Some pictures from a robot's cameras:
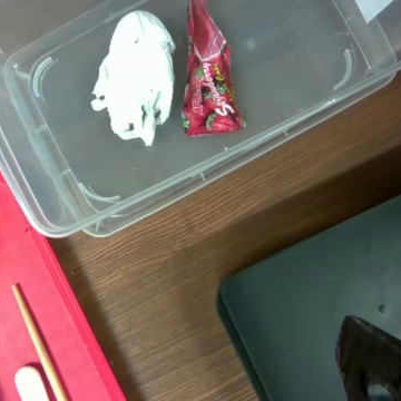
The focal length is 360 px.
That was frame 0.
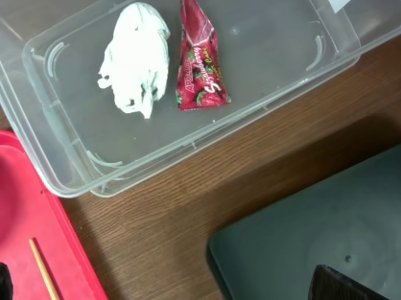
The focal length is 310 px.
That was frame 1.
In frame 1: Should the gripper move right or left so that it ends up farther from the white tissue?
right
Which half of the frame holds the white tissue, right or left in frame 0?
left
